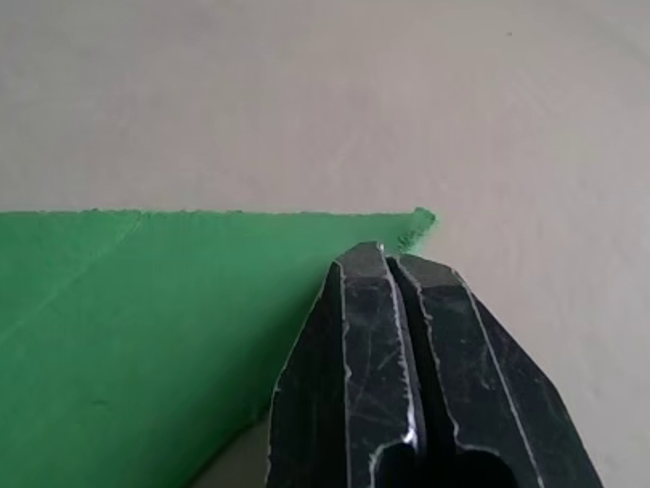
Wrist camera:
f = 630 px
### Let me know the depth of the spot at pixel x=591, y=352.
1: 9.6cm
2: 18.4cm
1

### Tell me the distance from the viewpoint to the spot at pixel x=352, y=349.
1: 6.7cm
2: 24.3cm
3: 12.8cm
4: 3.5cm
1

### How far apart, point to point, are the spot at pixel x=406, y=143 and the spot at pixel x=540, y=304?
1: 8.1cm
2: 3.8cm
2

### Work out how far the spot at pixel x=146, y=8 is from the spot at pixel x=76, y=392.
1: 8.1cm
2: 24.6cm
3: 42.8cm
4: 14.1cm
1

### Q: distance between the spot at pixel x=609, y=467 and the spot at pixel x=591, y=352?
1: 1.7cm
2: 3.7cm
1

